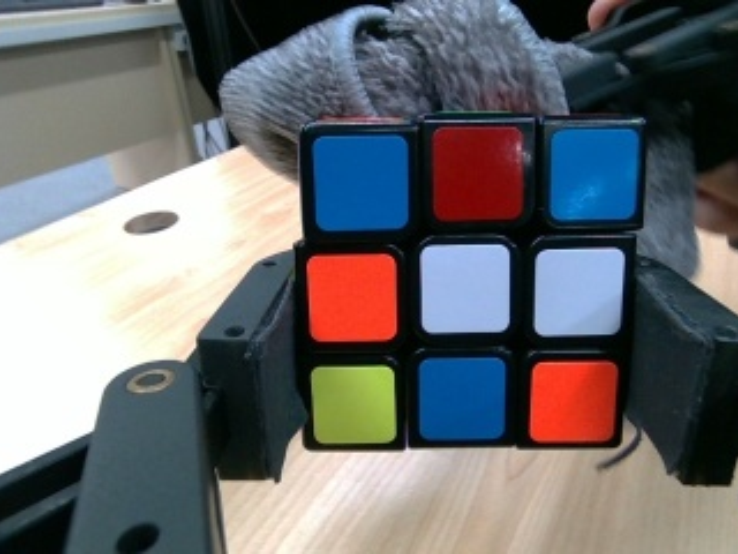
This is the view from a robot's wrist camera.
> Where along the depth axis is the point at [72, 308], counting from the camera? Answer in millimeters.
That's 372 millimeters.
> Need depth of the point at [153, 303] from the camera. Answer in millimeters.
It's about 372 millimeters away.
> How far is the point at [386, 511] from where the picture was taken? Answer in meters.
It's 0.224 meters away.
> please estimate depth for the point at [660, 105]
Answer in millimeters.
The camera is 151 millimeters from the point at [660, 105].
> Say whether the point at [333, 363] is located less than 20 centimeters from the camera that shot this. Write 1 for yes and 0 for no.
1
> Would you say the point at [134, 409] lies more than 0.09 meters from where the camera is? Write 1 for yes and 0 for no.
0
